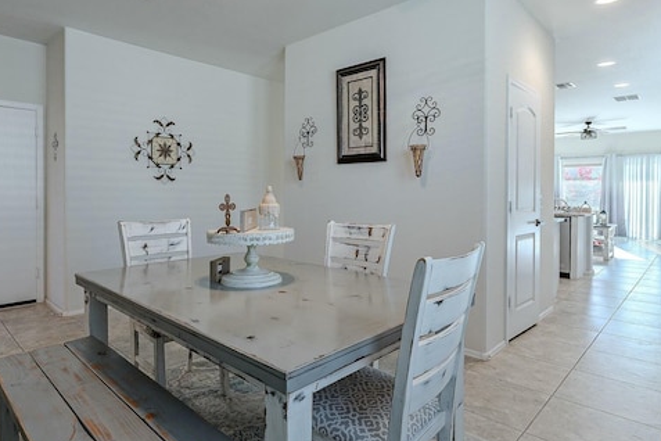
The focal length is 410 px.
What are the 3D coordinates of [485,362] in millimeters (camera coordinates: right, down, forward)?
(1006, 920, 2800)

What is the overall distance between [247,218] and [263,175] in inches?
147

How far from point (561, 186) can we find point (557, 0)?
9551mm

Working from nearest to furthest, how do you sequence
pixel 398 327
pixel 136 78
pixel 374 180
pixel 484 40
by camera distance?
pixel 398 327
pixel 484 40
pixel 374 180
pixel 136 78

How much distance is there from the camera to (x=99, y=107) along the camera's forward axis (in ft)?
12.2

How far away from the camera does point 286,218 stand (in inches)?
164

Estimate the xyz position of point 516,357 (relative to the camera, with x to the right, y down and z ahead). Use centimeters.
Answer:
(124, 91, 289)

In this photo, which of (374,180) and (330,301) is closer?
(330,301)

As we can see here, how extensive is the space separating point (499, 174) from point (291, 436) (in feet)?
8.02

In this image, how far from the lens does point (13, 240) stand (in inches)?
150

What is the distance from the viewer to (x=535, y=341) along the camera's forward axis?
3179 mm

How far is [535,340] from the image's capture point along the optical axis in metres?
3.21

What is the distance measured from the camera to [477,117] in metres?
2.76

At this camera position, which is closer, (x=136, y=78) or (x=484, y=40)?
(x=484, y=40)

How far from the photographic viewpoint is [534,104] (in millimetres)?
3463

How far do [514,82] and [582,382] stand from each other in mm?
2039

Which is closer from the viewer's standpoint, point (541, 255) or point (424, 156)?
point (424, 156)

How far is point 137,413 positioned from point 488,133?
8.22 feet

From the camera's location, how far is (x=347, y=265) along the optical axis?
2284 mm

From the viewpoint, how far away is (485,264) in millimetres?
2806

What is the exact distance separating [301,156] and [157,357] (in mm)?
2321

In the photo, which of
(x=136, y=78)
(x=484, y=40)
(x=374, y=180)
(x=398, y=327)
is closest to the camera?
(x=398, y=327)

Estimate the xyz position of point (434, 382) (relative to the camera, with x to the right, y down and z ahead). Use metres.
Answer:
(0.31, 0.48, 1.27)
